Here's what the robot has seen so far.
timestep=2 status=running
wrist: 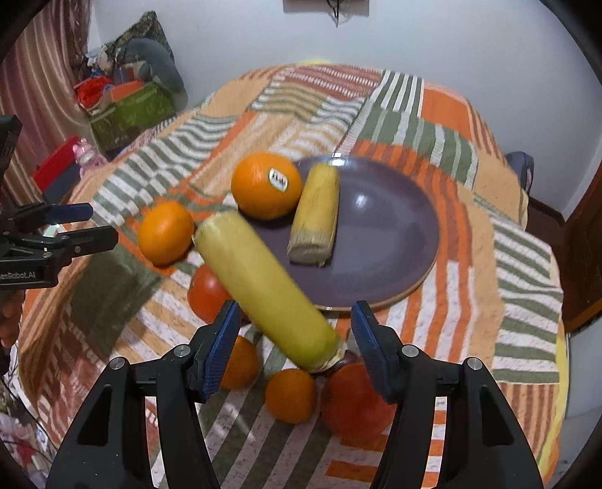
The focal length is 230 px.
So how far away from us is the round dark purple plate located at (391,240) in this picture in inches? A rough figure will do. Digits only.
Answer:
8
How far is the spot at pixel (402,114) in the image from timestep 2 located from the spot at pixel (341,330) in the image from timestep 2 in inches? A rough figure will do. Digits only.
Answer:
15
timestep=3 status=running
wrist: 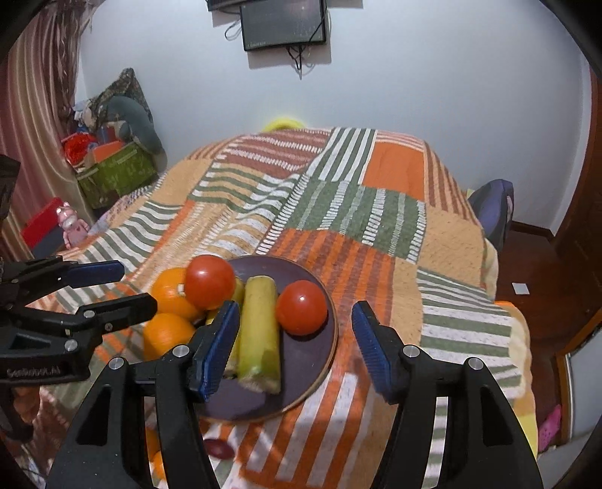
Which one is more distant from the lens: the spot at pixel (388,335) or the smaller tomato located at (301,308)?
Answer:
smaller tomato located at (301,308)
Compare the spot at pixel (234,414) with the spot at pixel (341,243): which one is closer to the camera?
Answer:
spot at pixel (234,414)
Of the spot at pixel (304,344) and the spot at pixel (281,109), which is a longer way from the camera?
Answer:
spot at pixel (281,109)
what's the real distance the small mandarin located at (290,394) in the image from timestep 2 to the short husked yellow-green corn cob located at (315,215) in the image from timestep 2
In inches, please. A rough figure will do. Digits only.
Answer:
5
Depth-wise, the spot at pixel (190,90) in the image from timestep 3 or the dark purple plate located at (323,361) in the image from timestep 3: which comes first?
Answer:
dark purple plate located at (323,361) in the image from timestep 3
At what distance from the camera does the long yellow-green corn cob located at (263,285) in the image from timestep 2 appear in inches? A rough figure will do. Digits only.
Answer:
5
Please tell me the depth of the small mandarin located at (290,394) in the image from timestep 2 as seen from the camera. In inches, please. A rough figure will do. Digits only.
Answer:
4
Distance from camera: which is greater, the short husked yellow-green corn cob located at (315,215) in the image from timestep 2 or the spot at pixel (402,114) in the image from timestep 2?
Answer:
spot at pixel (402,114) in the image from timestep 2
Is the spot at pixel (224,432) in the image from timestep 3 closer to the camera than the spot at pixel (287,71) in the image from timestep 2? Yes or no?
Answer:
yes
